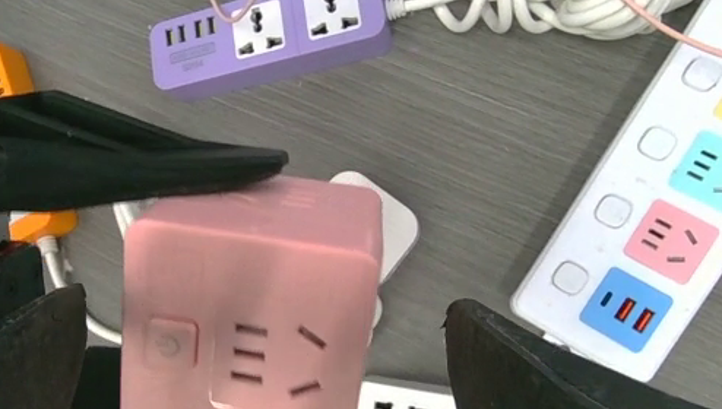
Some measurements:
- lens-to-spot at column 373, row 352 distance: 39.6 centimetres.
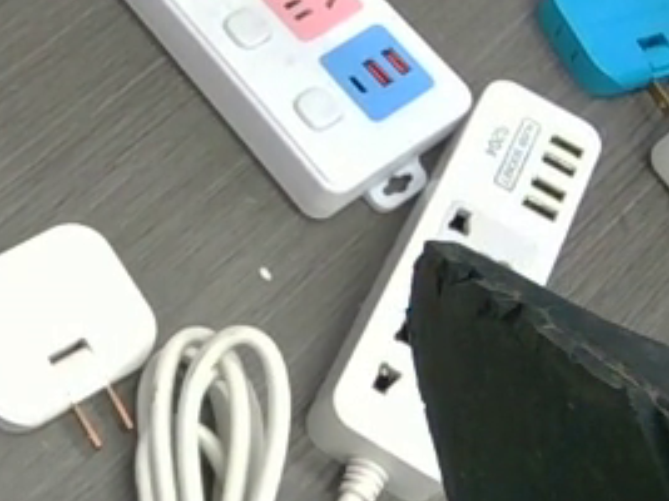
- lens-to-spot at column 632, row 484 distance: 9.7 centimetres.
